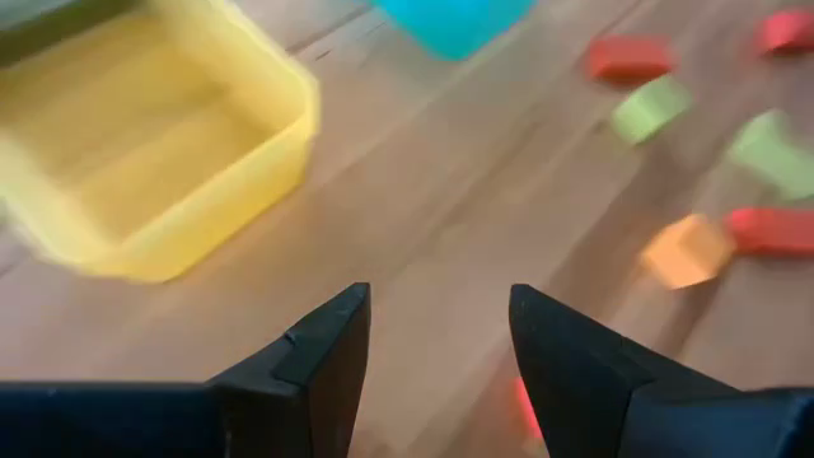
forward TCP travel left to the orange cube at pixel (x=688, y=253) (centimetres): 12.6
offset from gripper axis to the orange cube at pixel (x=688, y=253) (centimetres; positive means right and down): 15.3, 3.8
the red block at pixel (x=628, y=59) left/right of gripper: right
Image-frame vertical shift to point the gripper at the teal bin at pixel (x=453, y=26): up
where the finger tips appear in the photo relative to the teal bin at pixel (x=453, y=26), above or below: below
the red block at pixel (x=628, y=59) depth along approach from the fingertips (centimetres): 24.3
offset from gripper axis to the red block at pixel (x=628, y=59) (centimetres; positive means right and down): 15.6, -7.4
